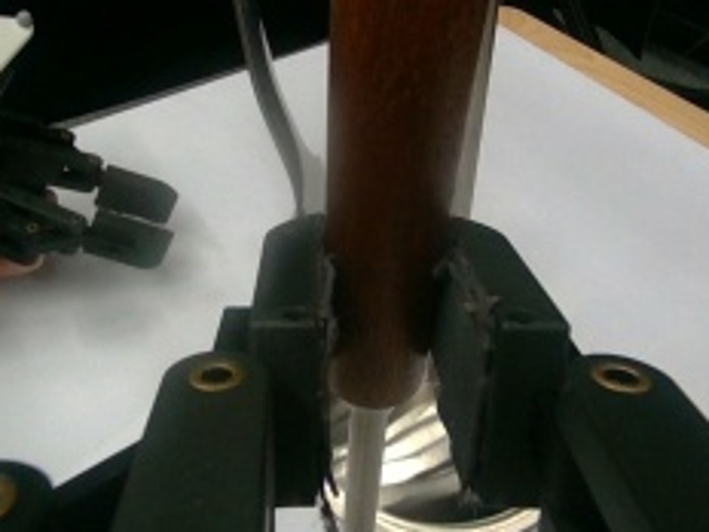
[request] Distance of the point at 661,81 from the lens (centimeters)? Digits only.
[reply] 148.9
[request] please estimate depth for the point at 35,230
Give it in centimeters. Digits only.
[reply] 28.7
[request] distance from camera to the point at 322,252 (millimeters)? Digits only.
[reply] 93
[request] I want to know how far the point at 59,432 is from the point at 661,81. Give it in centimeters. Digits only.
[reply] 151.8
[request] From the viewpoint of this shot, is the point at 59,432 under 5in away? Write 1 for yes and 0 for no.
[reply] 0
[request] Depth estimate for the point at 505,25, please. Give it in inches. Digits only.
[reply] 22.5
